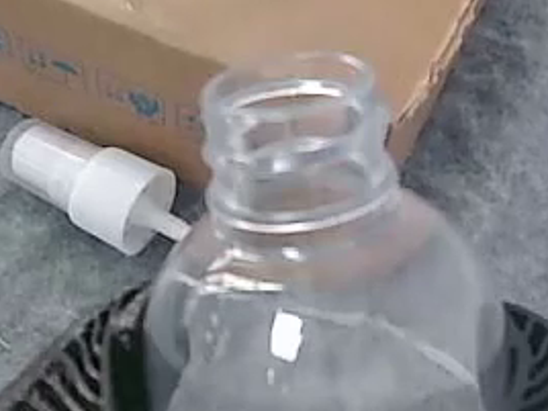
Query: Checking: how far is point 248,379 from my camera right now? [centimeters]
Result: 11.2
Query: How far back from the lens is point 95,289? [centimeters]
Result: 23.6
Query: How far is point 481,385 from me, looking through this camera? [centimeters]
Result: 11.2
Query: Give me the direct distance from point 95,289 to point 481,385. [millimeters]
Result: 143
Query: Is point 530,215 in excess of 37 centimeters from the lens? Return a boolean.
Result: false
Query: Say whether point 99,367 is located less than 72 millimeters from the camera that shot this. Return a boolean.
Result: false
